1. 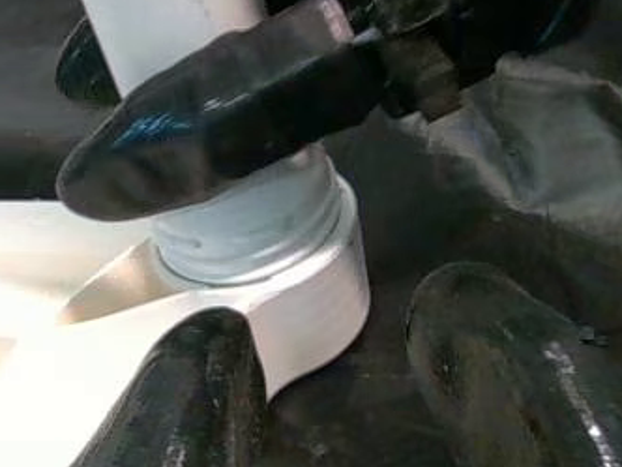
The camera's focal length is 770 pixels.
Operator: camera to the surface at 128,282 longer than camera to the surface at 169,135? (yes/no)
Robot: Yes
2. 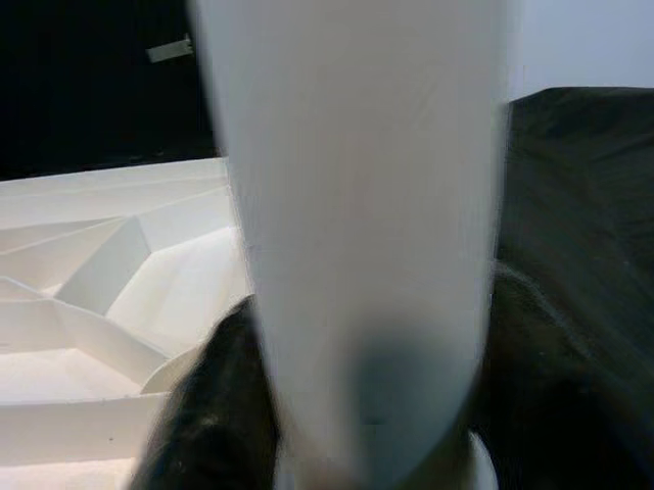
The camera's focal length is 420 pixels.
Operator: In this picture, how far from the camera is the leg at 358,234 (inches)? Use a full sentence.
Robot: The depth of the leg at 358,234 is 2.1 in.
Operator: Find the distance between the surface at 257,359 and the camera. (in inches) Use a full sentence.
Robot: The z-distance from the camera to the surface at 257,359 is 2.5 in.
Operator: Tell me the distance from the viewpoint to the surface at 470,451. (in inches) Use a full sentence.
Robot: The distance between the lens and the surface at 470,451 is 2.5 in.
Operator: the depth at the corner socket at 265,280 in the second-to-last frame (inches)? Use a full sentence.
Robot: The depth of the corner socket at 265,280 in the second-to-last frame is 7.1 in.
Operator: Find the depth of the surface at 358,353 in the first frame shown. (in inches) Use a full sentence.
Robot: The depth of the surface at 358,353 in the first frame shown is 8.0 in.
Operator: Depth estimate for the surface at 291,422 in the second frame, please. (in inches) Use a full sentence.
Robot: The surface at 291,422 in the second frame lies at roughly 2.5 in from the camera.
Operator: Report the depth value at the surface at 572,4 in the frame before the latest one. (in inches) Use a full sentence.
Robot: The depth of the surface at 572,4 in the frame before the latest one is 5.5 in.
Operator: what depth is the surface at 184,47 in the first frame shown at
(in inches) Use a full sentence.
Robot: The z-distance from the camera to the surface at 184,47 in the first frame shown is 5.8 in.
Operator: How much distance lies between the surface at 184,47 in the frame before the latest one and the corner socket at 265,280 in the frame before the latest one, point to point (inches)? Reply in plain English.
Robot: Straight-line distance, the surface at 184,47 in the frame before the latest one to the corner socket at 265,280 in the frame before the latest one: 2.3 in.
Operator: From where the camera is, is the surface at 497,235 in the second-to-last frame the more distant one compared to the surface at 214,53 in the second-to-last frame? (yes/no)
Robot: Yes
